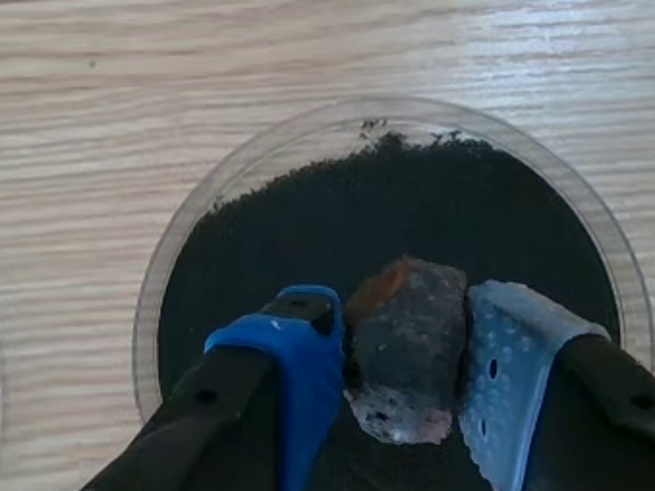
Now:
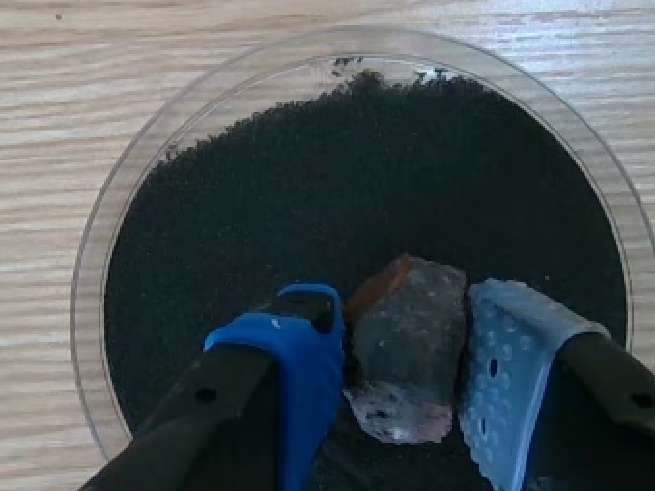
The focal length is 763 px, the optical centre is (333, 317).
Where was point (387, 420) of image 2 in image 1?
[387, 422]
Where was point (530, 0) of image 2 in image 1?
[504, 44]
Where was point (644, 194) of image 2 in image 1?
[612, 212]
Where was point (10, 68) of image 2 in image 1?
[49, 109]
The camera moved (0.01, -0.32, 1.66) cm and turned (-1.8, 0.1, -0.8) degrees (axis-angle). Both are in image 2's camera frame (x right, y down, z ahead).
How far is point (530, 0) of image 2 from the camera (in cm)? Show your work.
In image 1: (504, 44)
Lens distortion: small
Corrected for the turn = (504, 44) rotated by (1.8, -0.1, 0.8) degrees = (509, 19)
Parallax in x = 509 − 530 = -21 px
Pixels from centre = 509 − 333 = 176 px
Depth = (focal length × move right − pixels from centre × move ahead) / parallax = (763 × 0.01 − 176 × 1.66) / (-21) = (7.63 − 292.16) / (-21) = -284.53 / (-21) = 13.5 cm
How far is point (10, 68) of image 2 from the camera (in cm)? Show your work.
In image 1: (49, 109)
Lens distortion: small
Corrected for the turn = (49, 109) rotated by (1.8, -0.1, 0.8) degrees = (48, 79)
Parallax in x = 48 − 10 = 38 px
Pixels from centre = 48 − 333 = -285 px
Depth = (focal length × move right − pixels from centre × move ahead) / parallax = (763 × 0.01 − (-285) × 1.66) / 38 = (7.63 − (-473.1)) / 38 = 480.73 / 38 = 12.7 cm
